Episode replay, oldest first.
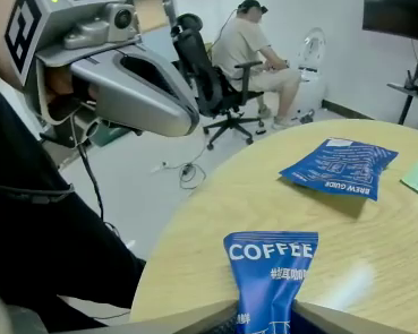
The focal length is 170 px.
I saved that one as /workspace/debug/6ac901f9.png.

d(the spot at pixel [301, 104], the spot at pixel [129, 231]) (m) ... 2.54
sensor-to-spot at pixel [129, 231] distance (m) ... 1.53
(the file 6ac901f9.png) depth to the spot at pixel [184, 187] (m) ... 1.70
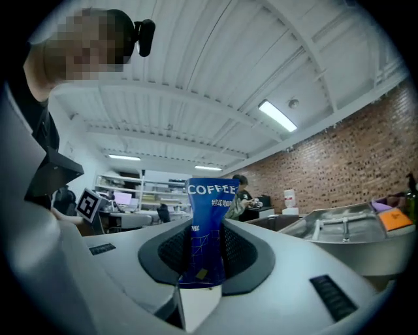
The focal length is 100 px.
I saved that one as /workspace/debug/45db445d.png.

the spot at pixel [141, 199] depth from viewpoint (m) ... 3.91
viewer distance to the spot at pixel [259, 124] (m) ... 2.57
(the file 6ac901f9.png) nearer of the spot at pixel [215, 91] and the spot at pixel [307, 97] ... spot at pixel [215, 91]
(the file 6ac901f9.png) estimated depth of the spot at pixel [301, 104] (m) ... 2.15
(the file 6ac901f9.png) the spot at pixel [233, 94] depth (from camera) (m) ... 1.82
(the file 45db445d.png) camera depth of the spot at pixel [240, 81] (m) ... 1.53
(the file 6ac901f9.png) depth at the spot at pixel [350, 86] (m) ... 1.72
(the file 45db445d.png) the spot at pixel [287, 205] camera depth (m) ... 2.36
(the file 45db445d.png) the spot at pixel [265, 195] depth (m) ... 3.31
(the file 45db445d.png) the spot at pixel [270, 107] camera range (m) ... 1.54
